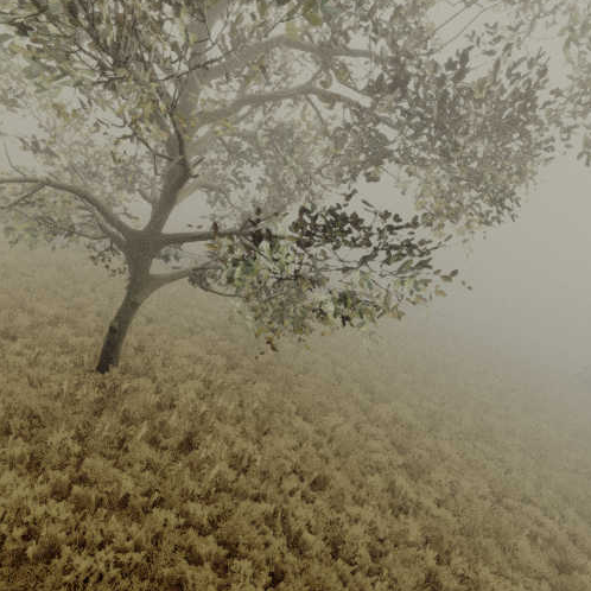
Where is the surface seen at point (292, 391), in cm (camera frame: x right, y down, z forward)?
(-12, 317, 1242)

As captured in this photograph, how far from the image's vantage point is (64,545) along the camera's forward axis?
475 cm

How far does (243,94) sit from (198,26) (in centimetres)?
145

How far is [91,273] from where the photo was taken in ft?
49.8

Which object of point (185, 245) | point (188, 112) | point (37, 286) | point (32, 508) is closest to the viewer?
point (32, 508)

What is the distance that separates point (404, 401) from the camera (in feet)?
49.1

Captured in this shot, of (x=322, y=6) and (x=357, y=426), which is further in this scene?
(x=357, y=426)

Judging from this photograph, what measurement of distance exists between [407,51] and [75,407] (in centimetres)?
898

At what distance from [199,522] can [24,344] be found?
637 centimetres

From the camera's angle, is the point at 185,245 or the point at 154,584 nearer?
the point at 154,584

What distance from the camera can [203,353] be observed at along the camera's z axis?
11894 mm

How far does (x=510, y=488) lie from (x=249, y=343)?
9772 mm

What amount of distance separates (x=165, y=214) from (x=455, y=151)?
5.90 metres

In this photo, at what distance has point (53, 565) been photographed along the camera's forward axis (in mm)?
4720

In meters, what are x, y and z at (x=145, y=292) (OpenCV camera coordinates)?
(-3.59, -0.05, 8.84)

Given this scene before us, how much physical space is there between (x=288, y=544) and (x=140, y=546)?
8.59ft

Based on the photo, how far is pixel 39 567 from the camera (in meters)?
3.99

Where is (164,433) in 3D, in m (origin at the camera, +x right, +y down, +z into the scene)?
(-2.81, 2.97, 7.86)

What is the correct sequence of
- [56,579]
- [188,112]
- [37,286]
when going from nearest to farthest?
[56,579] < [188,112] < [37,286]

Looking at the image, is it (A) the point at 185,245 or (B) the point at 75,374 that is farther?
(A) the point at 185,245

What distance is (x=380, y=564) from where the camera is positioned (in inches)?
271

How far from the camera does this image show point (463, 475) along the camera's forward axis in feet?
36.0
